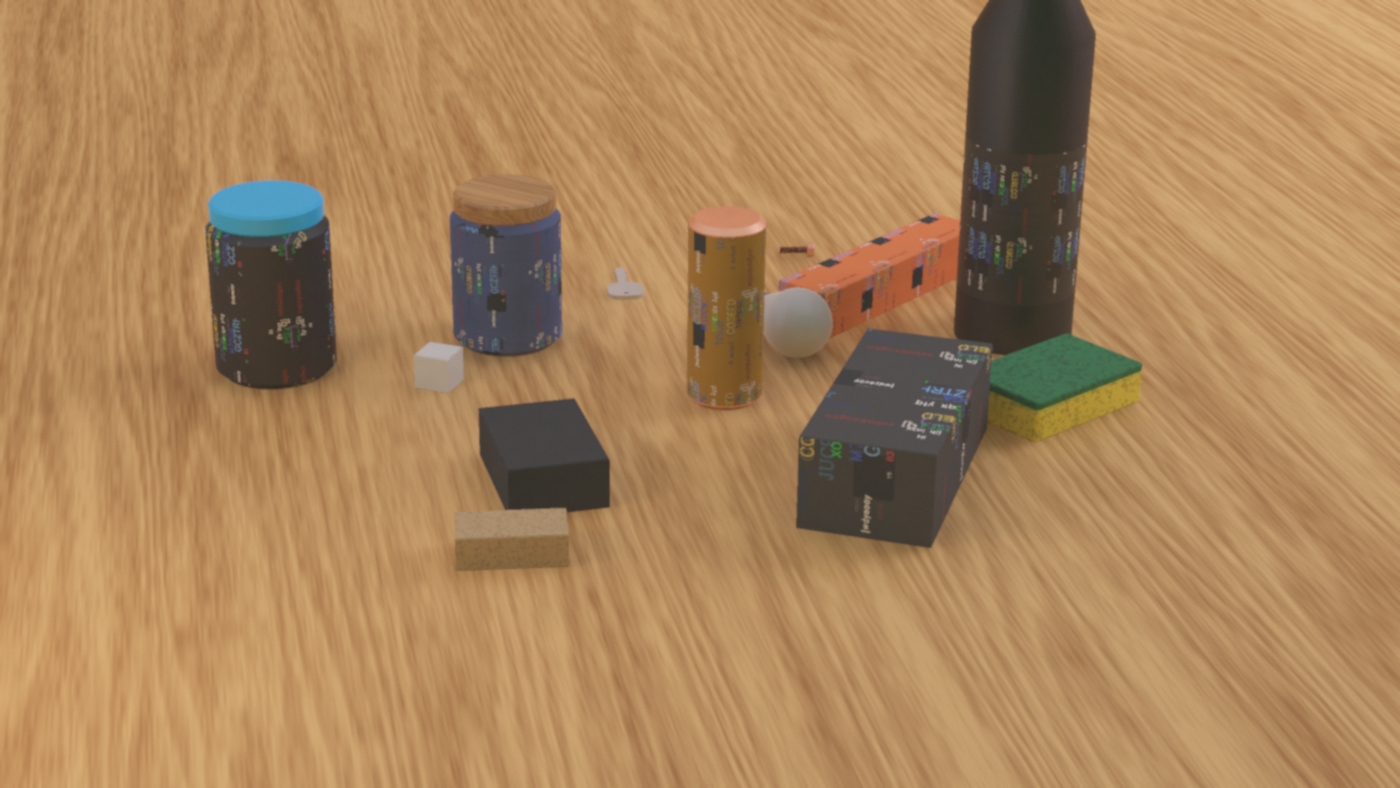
Between the bolt at 799,249 and pixel 890,356, the one that lies farther from the camera is the bolt at 799,249.
Between the box at 883,271 and pixel 875,33, the one closer to the camera is the box at 883,271.
The distance between the lens and the jar at 271,284 is 1.65 m.
From the box at 883,271 to the jar at 271,284 it is 0.46 m.
The camera sees pixel 857,288 at a depth of 1.79 m.
The depth of pixel 923,493 is 1.46 m.
From where the picture was taken, pixel 1020,91 is about 1.68 m away.
